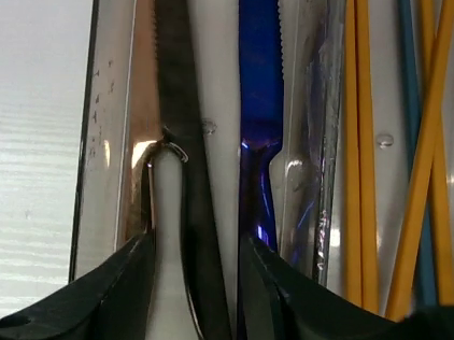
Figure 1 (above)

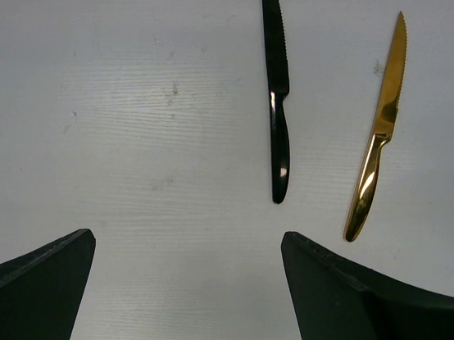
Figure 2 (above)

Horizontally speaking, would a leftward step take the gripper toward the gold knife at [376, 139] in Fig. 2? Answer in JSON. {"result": false}
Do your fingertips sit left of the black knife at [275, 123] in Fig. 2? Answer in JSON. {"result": true}
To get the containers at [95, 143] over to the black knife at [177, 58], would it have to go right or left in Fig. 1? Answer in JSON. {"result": "right"}
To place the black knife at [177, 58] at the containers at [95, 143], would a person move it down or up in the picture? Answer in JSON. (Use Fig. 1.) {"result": "down"}
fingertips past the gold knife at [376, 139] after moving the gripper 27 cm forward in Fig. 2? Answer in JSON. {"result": true}
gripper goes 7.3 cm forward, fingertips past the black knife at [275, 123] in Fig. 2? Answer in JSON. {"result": false}
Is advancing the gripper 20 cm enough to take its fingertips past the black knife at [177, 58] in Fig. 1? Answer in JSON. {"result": true}
